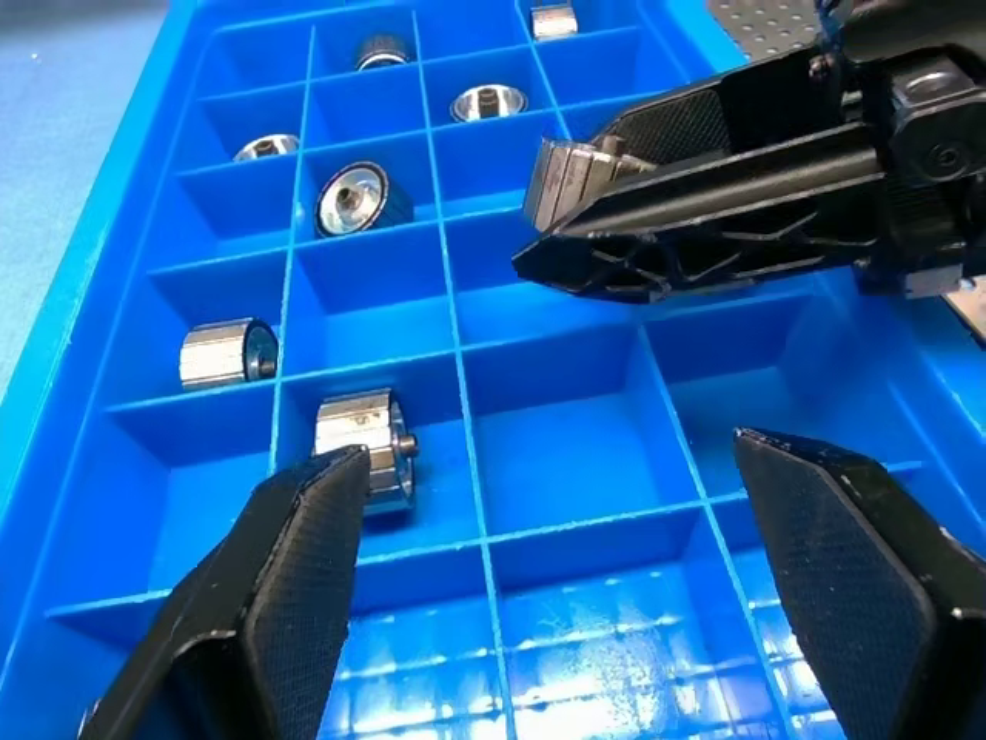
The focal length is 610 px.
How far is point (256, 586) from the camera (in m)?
0.063
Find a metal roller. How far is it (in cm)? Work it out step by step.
Location: (573, 170)
Edges: (526, 195), (622, 140)
Size in pixels = √((622 - 526)² + (195 - 140)²) = 111 px
Real size ≈ 2.9 cm
Distance from the camera = focal length · real size / size in pixels = 610 · 2.9 / 111 = 15.9 cm
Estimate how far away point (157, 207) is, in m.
0.204
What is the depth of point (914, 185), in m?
0.117
